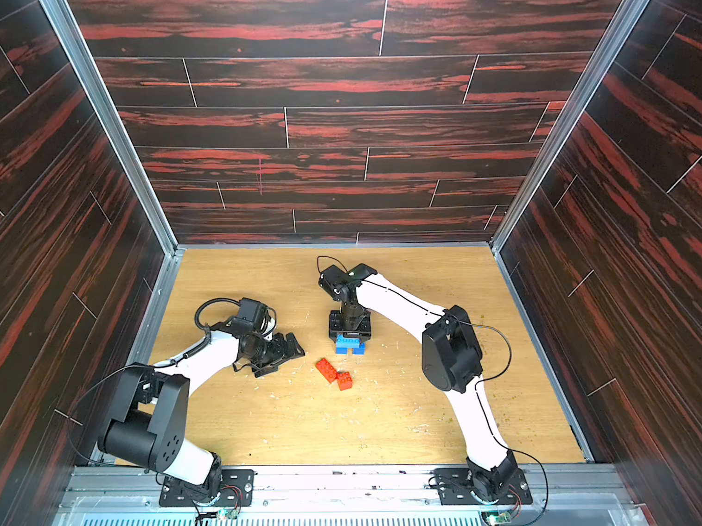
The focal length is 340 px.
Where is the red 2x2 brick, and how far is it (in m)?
(345, 381), 0.874 m
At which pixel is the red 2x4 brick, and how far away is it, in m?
(328, 372), 0.910 m
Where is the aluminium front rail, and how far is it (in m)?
(384, 495), 0.748 m
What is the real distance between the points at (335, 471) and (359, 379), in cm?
22.8
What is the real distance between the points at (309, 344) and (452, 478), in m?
0.471
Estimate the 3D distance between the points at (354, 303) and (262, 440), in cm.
41.4
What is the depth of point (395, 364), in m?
0.942
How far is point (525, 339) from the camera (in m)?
0.991
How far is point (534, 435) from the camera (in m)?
0.829
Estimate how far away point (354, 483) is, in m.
0.778
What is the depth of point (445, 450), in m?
0.809
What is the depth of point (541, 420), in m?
0.851
